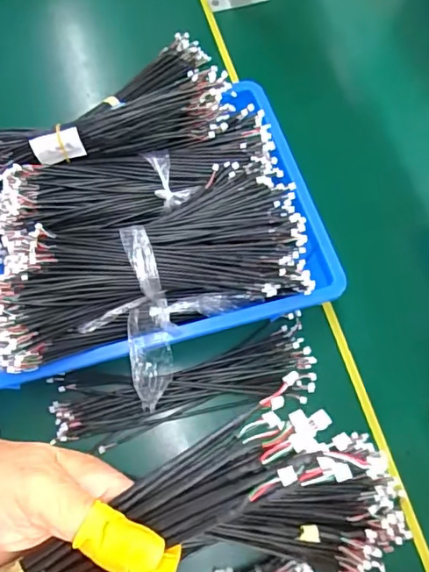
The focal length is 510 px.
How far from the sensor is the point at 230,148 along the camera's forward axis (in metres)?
0.56

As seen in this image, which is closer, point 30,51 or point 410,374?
point 410,374

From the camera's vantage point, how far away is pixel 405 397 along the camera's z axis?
26.55 inches

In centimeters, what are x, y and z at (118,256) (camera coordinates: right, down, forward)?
(-10.0, -3.1, 49.8)

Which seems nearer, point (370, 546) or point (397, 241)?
point (370, 546)

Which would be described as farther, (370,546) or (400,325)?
(400,325)

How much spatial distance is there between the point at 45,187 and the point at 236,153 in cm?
21.1

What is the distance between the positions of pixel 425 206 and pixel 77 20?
62.0 cm

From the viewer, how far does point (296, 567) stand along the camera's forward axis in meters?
0.51

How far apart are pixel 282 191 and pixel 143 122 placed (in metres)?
0.17

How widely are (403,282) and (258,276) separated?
0.28 meters

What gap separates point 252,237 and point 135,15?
21.74 inches

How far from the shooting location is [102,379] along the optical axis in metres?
0.56

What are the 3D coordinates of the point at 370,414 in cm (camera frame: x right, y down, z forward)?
(15.9, 13.5, 57.3)

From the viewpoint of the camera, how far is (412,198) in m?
0.69

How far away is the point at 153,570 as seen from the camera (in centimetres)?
19.4

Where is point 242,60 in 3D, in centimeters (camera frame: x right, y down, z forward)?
(3.6, -34.2, 76.5)

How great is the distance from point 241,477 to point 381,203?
1.857 feet

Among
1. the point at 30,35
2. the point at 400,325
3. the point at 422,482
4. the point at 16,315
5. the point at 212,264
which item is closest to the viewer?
the point at 16,315

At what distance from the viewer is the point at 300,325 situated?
600 millimetres

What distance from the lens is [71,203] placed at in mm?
533

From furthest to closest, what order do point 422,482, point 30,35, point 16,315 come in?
point 30,35
point 422,482
point 16,315

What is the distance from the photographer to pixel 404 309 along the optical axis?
703 mm
